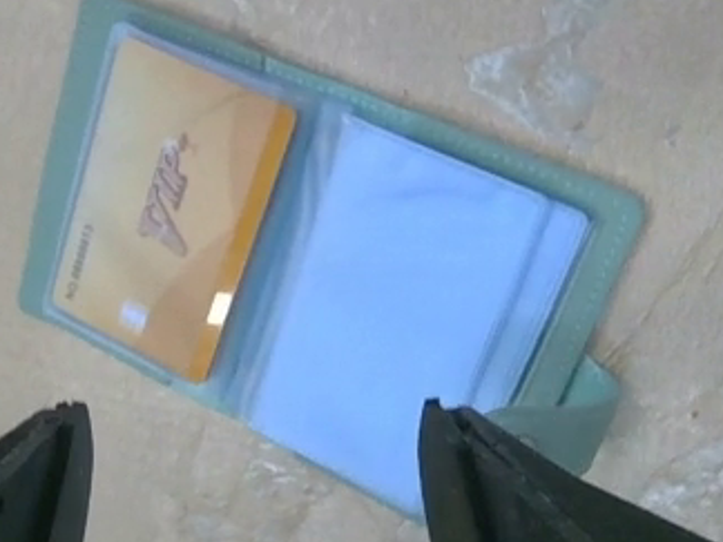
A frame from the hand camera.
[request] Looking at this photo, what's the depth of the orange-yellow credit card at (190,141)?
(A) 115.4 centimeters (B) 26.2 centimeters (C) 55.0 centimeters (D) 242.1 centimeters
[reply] B
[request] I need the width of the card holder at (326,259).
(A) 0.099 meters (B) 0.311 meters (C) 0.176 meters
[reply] A
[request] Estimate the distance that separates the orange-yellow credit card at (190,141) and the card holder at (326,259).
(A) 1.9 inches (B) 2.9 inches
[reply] A
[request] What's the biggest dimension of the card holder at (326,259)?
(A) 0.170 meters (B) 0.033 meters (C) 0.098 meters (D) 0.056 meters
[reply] A
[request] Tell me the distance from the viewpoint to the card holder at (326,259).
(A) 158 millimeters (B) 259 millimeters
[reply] B
